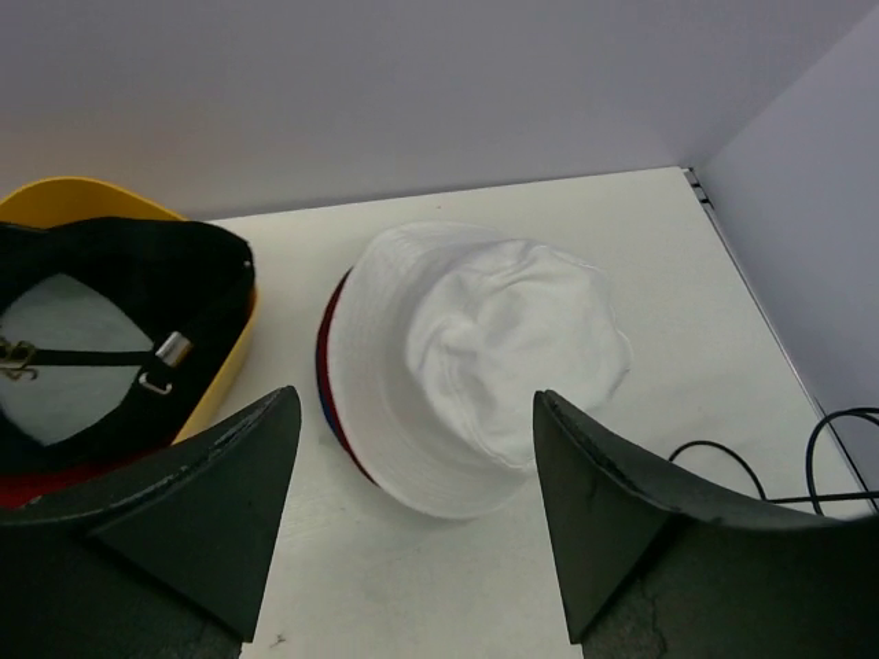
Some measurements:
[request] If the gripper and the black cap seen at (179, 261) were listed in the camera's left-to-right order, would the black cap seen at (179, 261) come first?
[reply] Yes
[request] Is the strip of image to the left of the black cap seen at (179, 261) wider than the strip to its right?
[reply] No
